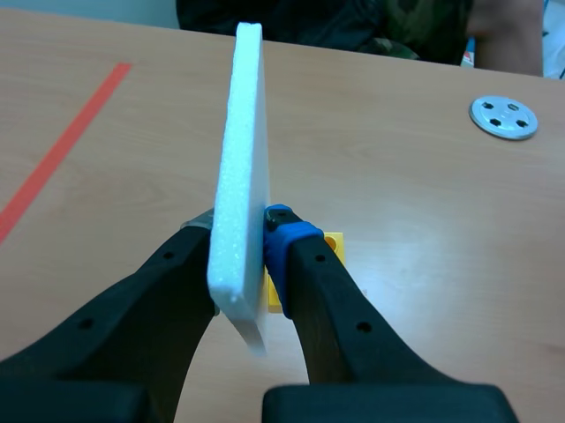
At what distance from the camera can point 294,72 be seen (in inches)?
17.99

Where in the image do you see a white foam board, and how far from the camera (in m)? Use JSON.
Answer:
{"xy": [239, 159], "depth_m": 0.084}

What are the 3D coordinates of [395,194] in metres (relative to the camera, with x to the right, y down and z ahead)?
(0.110, -0.016, 0.353)

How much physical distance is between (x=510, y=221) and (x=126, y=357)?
37.6 cm

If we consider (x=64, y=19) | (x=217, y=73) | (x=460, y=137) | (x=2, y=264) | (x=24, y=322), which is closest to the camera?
(x=24, y=322)

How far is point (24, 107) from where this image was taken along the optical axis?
391 mm

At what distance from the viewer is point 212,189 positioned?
0.341 metres

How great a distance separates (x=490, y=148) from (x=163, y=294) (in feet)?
1.381

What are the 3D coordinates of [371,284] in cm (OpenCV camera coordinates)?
(7.1, 6.4, 29.6)

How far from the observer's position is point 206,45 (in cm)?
48.2

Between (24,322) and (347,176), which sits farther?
(347,176)

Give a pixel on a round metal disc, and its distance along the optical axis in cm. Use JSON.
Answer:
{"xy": [503, 117], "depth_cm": 41.4}

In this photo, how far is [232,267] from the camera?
2.84 inches

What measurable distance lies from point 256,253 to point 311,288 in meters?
0.021

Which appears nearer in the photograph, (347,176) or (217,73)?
(347,176)

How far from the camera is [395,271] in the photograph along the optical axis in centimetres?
30.4

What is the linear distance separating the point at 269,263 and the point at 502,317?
26.6 centimetres

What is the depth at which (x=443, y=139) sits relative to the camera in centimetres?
40.1

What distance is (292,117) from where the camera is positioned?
0.407m
